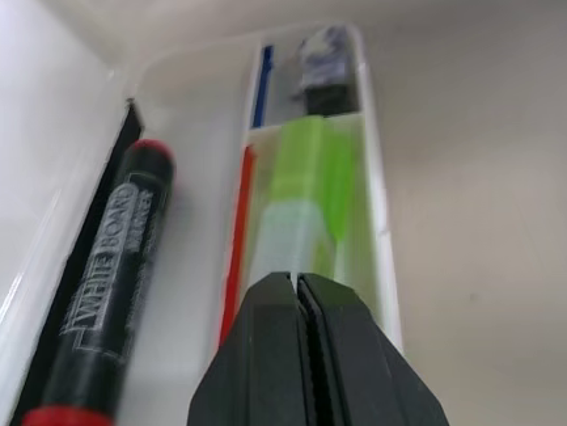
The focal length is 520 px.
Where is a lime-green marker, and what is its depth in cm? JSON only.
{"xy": [303, 224], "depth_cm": 12.4}
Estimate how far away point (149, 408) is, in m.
0.127
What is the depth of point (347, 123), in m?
0.157
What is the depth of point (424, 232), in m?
0.144
